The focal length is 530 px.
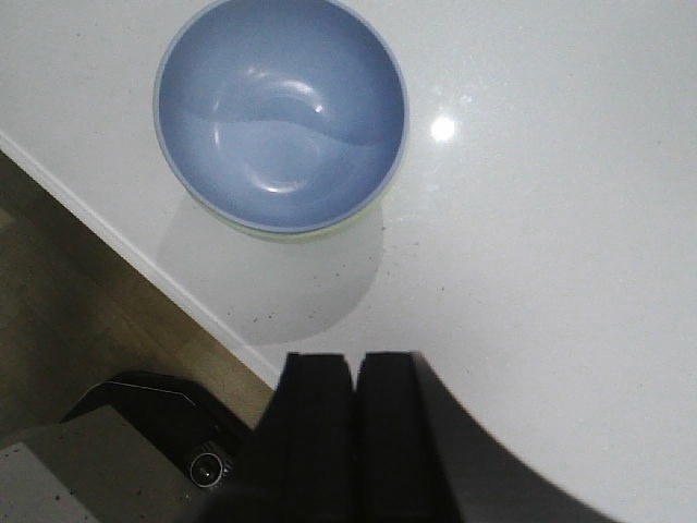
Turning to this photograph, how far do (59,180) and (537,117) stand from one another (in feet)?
1.064

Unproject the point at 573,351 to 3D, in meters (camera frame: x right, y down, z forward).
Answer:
(0.135, 0.061, 0.319)

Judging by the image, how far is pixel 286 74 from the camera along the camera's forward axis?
338mm

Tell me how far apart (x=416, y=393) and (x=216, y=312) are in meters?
0.247

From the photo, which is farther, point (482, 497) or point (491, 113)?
point (491, 113)

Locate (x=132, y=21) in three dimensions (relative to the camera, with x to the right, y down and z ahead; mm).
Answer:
(-156, -167, 398)

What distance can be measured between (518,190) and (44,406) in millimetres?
963

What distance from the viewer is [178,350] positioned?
1.008 meters

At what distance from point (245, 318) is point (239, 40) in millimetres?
163

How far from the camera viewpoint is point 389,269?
33.6 cm

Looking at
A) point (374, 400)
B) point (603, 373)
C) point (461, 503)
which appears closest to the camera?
point (461, 503)

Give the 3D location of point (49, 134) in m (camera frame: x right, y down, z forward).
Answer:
(-0.201, -0.078, 0.367)

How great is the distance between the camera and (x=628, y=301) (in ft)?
1.078

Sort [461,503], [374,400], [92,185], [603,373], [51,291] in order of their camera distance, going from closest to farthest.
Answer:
[461,503] < [374,400] < [603,373] < [92,185] < [51,291]

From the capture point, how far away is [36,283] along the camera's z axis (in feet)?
3.460

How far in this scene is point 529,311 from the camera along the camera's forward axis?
12.88 inches

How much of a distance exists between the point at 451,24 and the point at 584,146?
131 millimetres

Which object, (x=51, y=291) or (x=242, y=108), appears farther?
(x=51, y=291)

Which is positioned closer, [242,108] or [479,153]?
[242,108]

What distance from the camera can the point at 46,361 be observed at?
1004mm

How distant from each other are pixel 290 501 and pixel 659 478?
30.1cm

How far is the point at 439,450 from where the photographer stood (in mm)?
82

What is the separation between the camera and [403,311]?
328 mm
